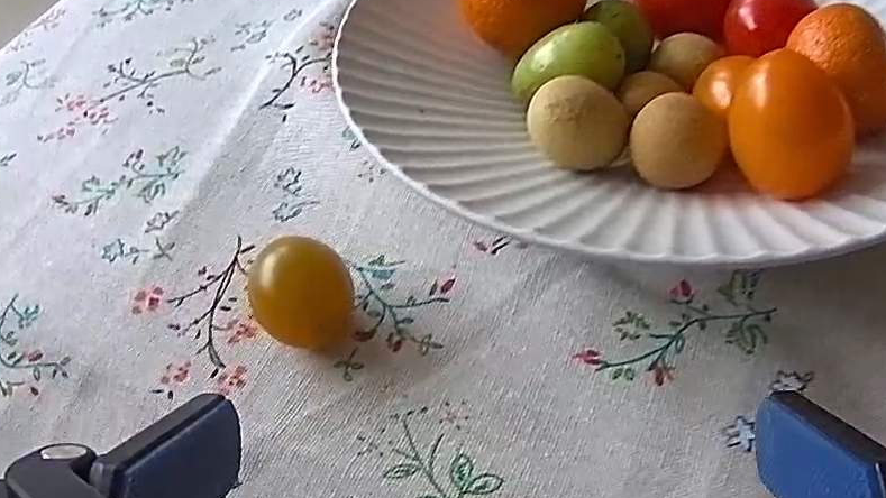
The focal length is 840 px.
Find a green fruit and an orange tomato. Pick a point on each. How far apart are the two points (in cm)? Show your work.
Green fruit: at (582, 49), depth ~ 23.5 cm
Orange tomato: at (787, 116), depth ~ 19.2 cm
Gap in the image plane ~ 5.1 cm
Depth gap = 23.5 - 19.2 = 4.3 cm
Distance = sqrt(gap in the image plane**2 + depth gap**2) = sqrt(5.1**2 + 4.3**2) = 6.7 cm
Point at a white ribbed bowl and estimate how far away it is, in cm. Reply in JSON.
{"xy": [420, 85], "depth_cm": 25.2}
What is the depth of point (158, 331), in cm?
22.8
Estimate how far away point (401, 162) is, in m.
0.206
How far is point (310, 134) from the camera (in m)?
0.283
